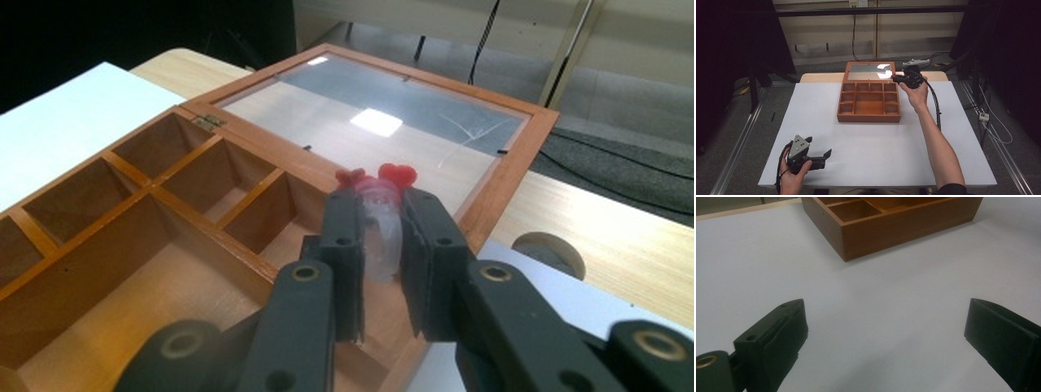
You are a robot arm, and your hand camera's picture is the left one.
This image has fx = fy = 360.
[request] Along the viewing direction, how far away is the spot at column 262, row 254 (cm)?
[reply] 25.0
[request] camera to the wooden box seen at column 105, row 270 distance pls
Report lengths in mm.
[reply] 227
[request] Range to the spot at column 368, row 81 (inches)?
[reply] 13.9
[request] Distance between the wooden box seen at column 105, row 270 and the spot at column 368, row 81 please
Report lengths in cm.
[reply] 27.1
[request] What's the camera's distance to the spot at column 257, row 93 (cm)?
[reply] 32.1
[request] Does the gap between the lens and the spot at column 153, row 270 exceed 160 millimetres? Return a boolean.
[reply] True
